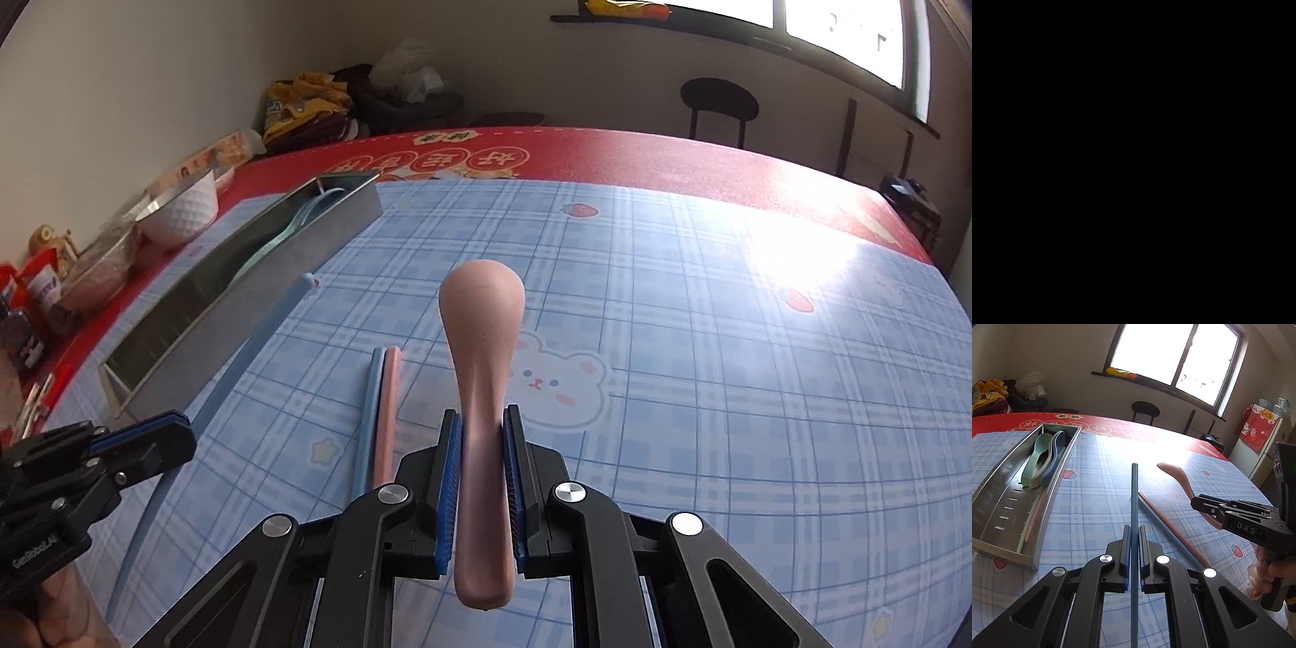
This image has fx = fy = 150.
Input: Judge whether the surface at <1098, 547> lies more than 300 mm away from the camera. True or false?
Output: false
Input: What's the depth to the fridge at pixel <1244, 456>? Tell me briefly.
Output: 1506 mm.
Input: Tell me if the chair at pixel <1145, 411> is farther away than the spoon at pixel <1175, 475>. True or false?
Output: true
Input: Along the viewing direction, how far away is the surface at <1166, 458>? Tell me briefly.
Output: Estimated at 388 mm.
